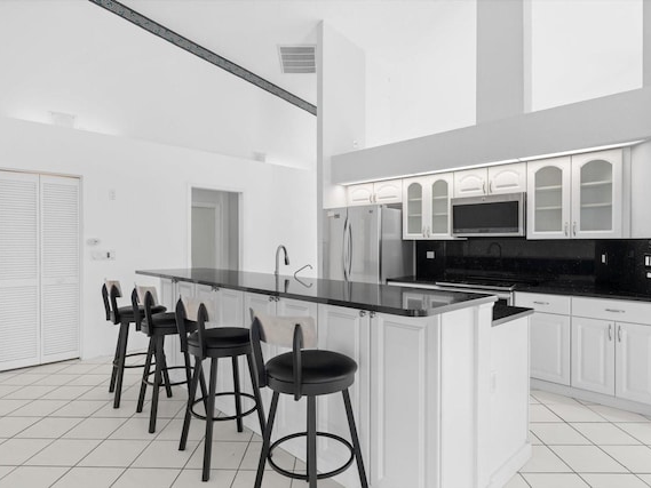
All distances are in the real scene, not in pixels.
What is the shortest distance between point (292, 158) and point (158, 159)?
261cm

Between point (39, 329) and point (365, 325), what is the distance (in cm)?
402

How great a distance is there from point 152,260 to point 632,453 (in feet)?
16.4

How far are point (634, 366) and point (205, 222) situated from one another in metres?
5.66

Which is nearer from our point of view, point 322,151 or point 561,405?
point 561,405

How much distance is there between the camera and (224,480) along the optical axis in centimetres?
230

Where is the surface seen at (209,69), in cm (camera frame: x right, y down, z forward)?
(-170, -257, 612)

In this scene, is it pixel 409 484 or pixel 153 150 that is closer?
pixel 409 484

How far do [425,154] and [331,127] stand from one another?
1.46m

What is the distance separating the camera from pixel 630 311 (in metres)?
3.17

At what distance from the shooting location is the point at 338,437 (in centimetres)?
209

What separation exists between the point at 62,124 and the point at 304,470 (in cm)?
445

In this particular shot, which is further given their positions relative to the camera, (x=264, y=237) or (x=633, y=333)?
(x=264, y=237)

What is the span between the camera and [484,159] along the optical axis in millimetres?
4146

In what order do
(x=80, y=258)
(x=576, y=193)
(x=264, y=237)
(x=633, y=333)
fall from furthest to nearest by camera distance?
1. (x=264, y=237)
2. (x=80, y=258)
3. (x=576, y=193)
4. (x=633, y=333)

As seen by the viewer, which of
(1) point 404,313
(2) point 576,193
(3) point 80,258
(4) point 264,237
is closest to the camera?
(1) point 404,313

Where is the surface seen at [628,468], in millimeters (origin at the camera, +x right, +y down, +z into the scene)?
(1773, 1311, 2435)

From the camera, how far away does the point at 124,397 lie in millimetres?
3575

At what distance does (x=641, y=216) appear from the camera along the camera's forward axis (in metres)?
3.37

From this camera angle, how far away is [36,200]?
14.5 ft

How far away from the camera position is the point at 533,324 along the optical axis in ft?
12.1

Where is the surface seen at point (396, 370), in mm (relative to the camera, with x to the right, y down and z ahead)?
(342, 612, 2009)

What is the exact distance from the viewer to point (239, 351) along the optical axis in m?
2.43
